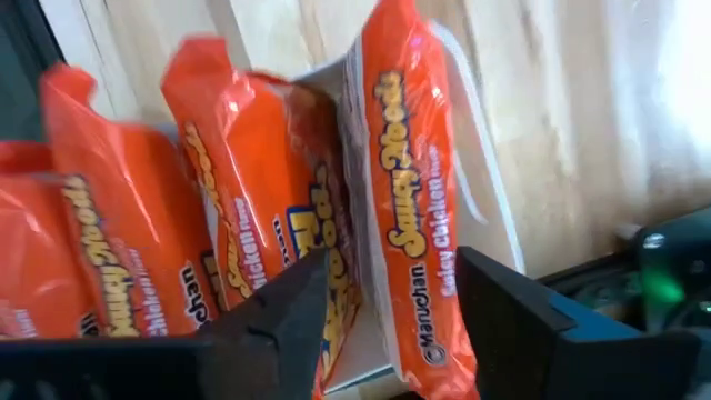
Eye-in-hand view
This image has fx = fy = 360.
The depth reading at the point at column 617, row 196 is 25.0 centimetres.
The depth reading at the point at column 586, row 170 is 24.3 centimetres.
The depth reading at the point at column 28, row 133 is 20.0 centimetres.
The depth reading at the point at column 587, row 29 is 22.4 centimetres.
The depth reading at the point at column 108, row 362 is 3.5 centimetres.
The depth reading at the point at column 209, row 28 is 20.0 centimetres.
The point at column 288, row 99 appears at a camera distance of 12.8 centimetres.
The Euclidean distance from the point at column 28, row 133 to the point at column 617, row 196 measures 37.0 centimetres.
